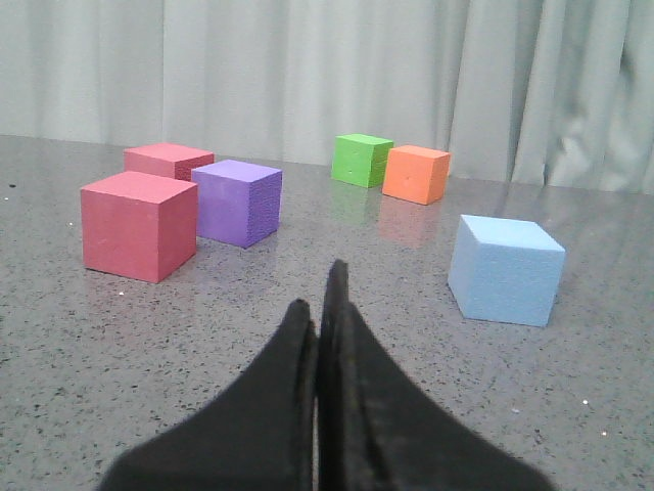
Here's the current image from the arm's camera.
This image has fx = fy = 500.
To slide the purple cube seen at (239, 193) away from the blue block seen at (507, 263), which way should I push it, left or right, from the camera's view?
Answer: left
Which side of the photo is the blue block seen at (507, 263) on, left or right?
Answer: right
